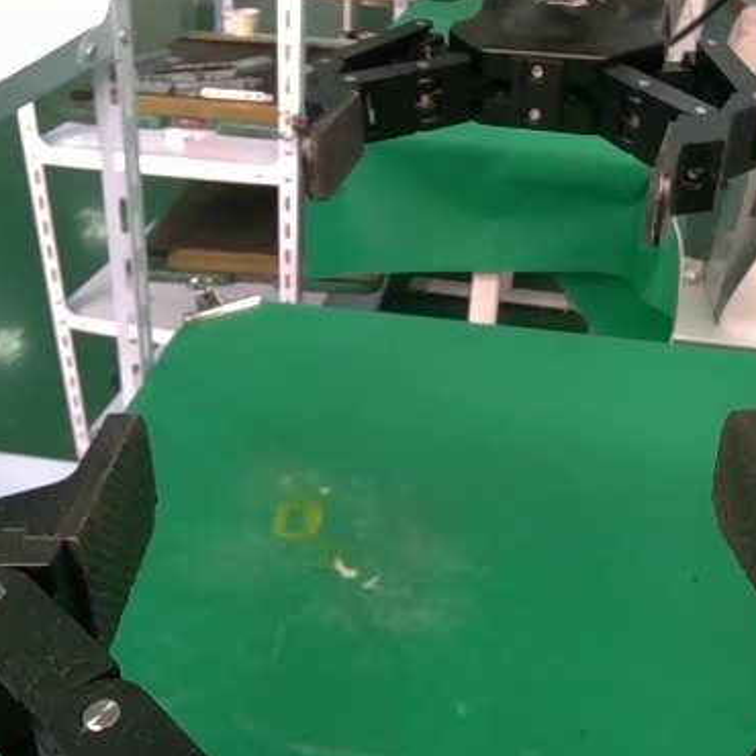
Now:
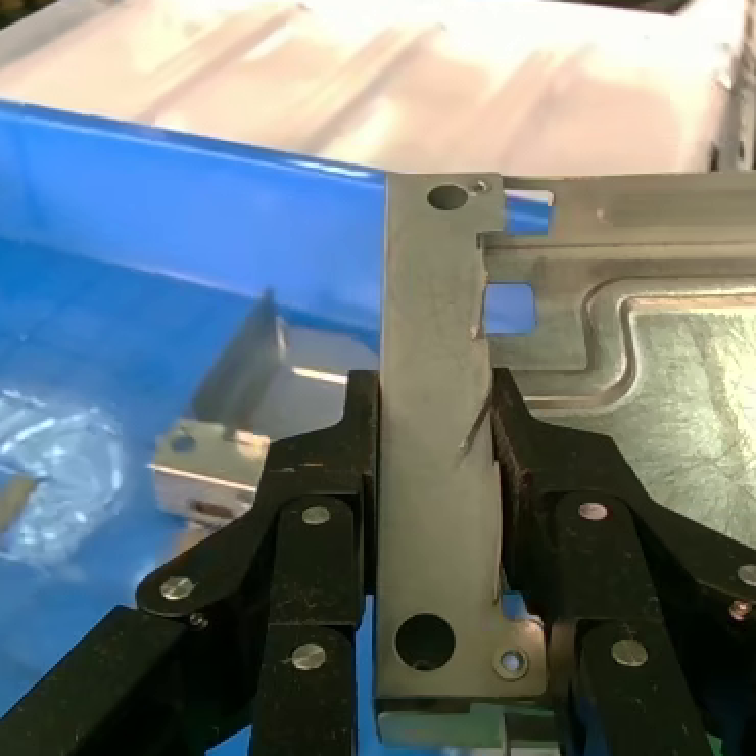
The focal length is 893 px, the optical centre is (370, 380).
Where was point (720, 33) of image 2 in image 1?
[95, 11]
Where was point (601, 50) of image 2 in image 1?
out of view
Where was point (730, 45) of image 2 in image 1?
[99, 22]
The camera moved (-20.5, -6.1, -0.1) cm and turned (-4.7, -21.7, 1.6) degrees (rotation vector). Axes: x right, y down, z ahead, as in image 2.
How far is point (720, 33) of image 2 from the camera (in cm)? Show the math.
Match in image 1: (95, 11)
Lens distortion: small
Without the rotation = (95, 11) rotated by (4.7, 21.7, -1.6) degrees = (427, -57)
Shift in x = 427 - 720 = -293 px
Pixels from centre = 427 - 370 = 57 px
Depth = (focal length · move right - pixels from centre · move ahead) / shift = (893 · (-20.5) - 57 · (-0.1)) / (-293) = (-18306.5 - (-5.7)) / (-293) = -18300.8 / (-293) = 62.5 cm
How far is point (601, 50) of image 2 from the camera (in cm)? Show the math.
Match in image 1: out of view, so can't triangulate
Depth by eye ≈ 65.0 cm
